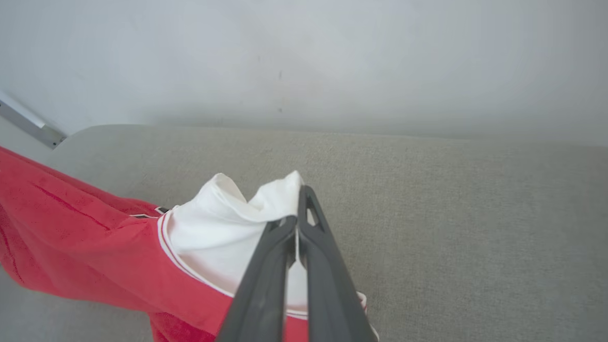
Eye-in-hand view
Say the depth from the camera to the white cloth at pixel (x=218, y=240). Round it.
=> around 13 cm
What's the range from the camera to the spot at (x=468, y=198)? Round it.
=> around 26 cm
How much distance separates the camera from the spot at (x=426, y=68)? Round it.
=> around 38 cm
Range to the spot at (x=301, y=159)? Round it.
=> around 34 cm
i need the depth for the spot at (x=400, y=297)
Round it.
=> around 22 cm
